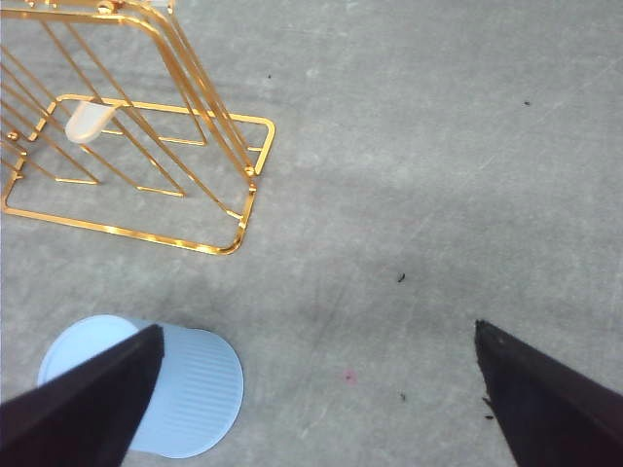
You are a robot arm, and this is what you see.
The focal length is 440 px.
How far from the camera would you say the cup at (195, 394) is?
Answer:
24.7 centimeters
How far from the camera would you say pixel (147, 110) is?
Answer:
41.4 centimeters
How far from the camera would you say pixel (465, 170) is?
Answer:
34.6 centimeters
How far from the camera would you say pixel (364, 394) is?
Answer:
29.0 centimeters
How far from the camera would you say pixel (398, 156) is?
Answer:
35.8 centimeters
